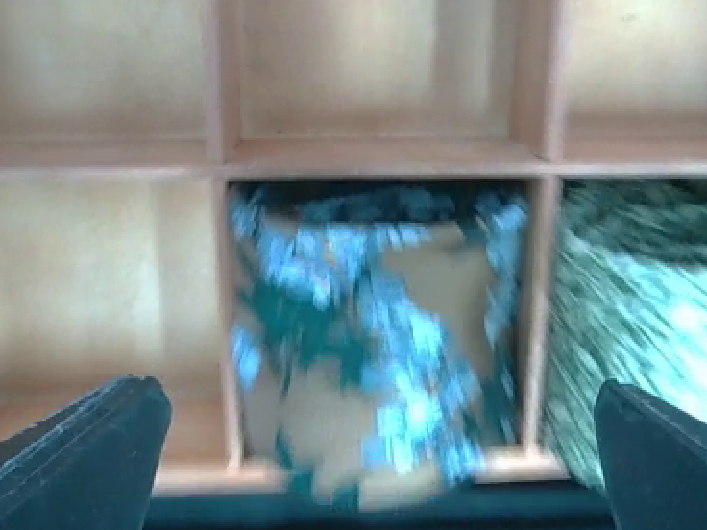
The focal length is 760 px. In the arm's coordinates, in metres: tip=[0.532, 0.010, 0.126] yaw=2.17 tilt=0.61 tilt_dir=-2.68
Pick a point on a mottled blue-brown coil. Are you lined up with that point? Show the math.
Mottled blue-brown coil: at (375, 342)
Spot straight below the gripper: (370, 355)
Error right in the image ≈ 0.001 m
Error up in the image ≈ 0.003 m
Image right, in the arm's axes = (cos(yaw), sin(yaw)) = (cos(2.17), sin(2.17)) = (-0.564, 0.826)
Image up, in the arm's axes = (-sin(yaw), cos(yaw)) = (-0.826, -0.564)
Move = error right * image right + error up * image up = 0.001 * (-0.564, 0.826) + 0.003 * (-0.826, -0.564) = (-0.003, -0.001) m
Target = tip + move = (0.532, 0.010) + (-0.003, -0.001) = (0.529, 0.009) m
Distance to move = sqrt((-0.003)^2 + (-0.001)^2) = 0.003 m
Lined up (within 0.02 m)? 0.003 < 0.02, so yes
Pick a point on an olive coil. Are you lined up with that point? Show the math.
Olive coil: at (696, 317)
Spot straight below the gripper: (370, 355)
Error right in the image ≈ 0.077 m
Error up in the image ≈ 0.007 m
Image right, in the arm's axes = (cos(yaw), sin(yaw)) = (cos(2.17), sin(2.17)) = (-0.564, 0.826)
Image up, in the arm's axes = (-sin(yaw), cos(yaw)) = (-0.826, -0.564)
Move = error right * image right + error up * image up = 0.077 * (-0.564, 0.826) + 0.007 * (-0.826, -0.564) = (-0.049, 0.060) m
Target = tip + move = (0.532, 0.010) + (-0.049, 0.060) = (0.483, 0.070) m
Distance to move = sqrt((-0.049)^2 + 0.060^2) = 0.077 m
Lined up (within 0.02 m)? 0.077 >= 0.02, so no
